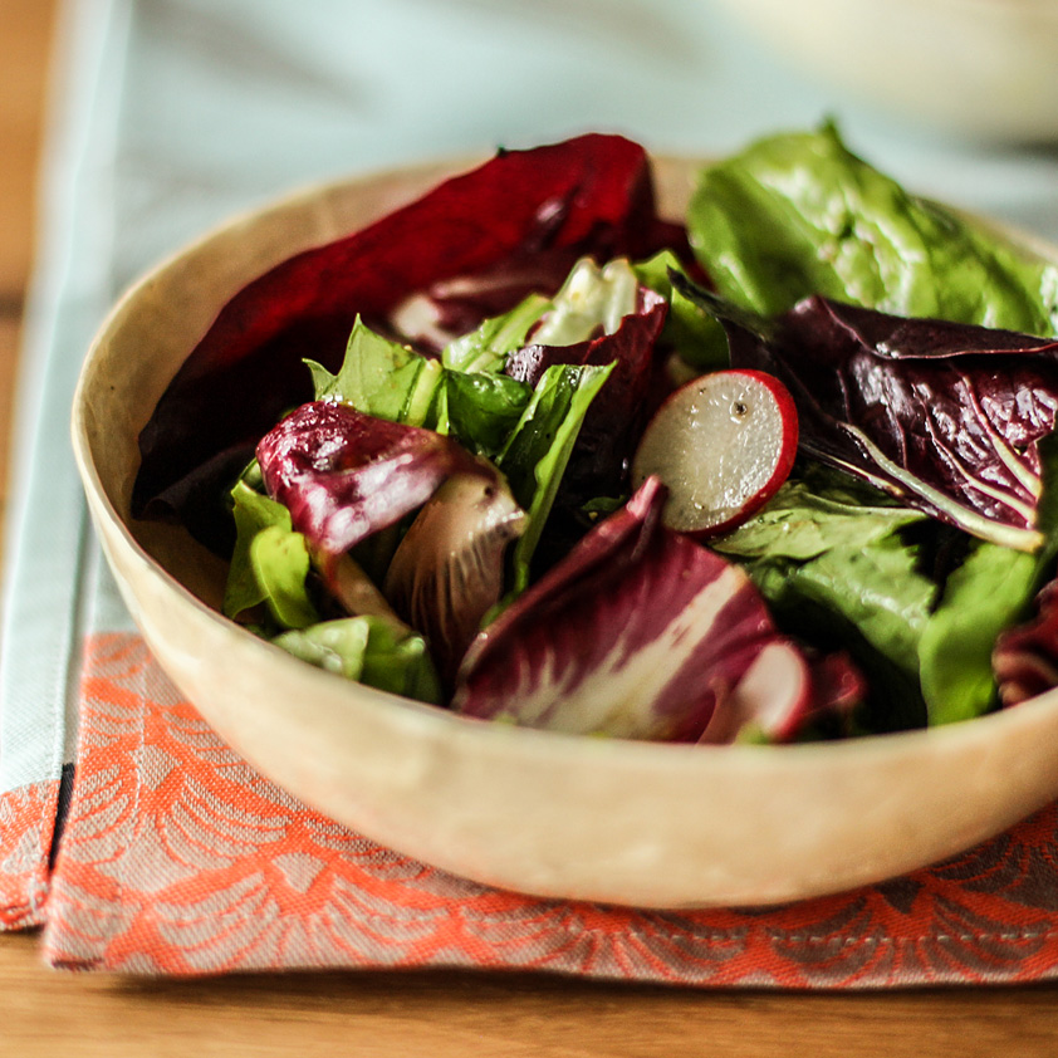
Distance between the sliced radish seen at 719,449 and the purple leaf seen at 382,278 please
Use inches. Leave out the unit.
3.1
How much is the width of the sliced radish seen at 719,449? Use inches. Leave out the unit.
1.1
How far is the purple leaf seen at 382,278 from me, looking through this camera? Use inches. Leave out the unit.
12.7
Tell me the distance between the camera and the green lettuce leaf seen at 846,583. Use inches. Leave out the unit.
10.4
